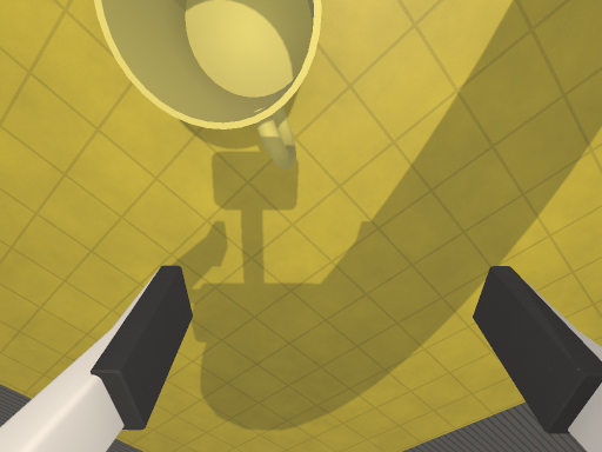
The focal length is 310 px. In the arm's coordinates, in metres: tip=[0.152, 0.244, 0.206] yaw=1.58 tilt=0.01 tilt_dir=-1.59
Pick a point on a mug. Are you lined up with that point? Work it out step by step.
Mug: at (218, 59)
Spot straight below the gripper: (319, 158)
Gap right in the image ≈ -0.072 m
Gap up in the image ≈ 0.072 m
Image right, in the arm's axes = (cos(yaw), sin(yaw)) = (cos(1.58), sin(1.58)) = (-0.009, 1.000)
Image up, in the arm's axes = (-sin(yaw), cos(yaw)) = (-1.000, -0.009)
Move = gap right × image right + gap up × image up = -0.072 × (-0.009, 1.000) + 0.072 × (-1.000, -0.009) = (-0.071, -0.073) m
Goal = tip + move = (0.152, 0.244) + (-0.071, -0.073) = (0.081, 0.171) m
Distance to move = √((-0.071)² + (-0.073)²) = 0.102 m
Lined up (within 0.02 m)? 0.102 ≥ 0.02, so no
